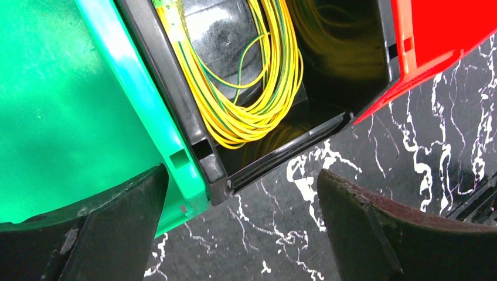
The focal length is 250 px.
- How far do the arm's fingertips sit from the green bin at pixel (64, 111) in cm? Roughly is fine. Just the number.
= 11
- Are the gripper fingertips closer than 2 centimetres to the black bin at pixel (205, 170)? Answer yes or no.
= No.
